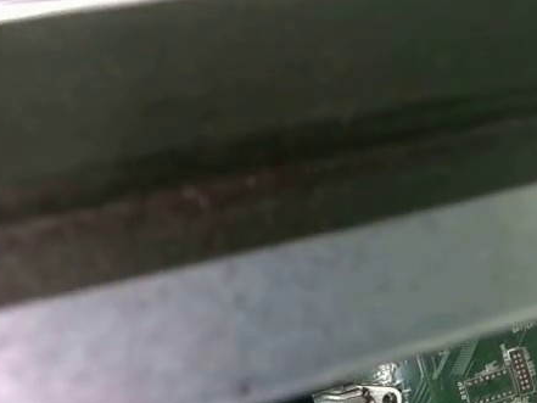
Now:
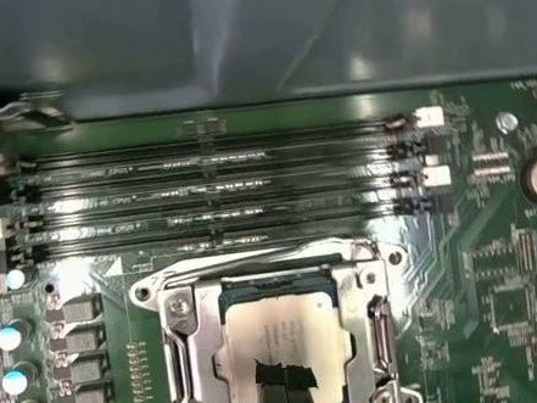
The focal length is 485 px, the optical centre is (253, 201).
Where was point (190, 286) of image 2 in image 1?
out of view
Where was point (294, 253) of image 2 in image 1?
out of view
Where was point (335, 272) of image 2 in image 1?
out of view
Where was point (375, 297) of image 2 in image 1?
out of view
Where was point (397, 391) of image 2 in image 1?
out of view
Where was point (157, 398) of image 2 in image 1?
out of view
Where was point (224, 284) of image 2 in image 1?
out of view
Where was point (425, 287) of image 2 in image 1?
out of view
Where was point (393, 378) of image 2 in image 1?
out of view
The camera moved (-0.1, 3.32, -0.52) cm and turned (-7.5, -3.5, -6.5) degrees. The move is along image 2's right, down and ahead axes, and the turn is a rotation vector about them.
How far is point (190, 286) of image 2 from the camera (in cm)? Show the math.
In image 1: out of view, so can't triangulate
Estimated depth ≈ 17.2 cm
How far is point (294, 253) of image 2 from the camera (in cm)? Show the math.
In image 1: out of view, so can't triangulate
Estimated depth ≈ 17.8 cm
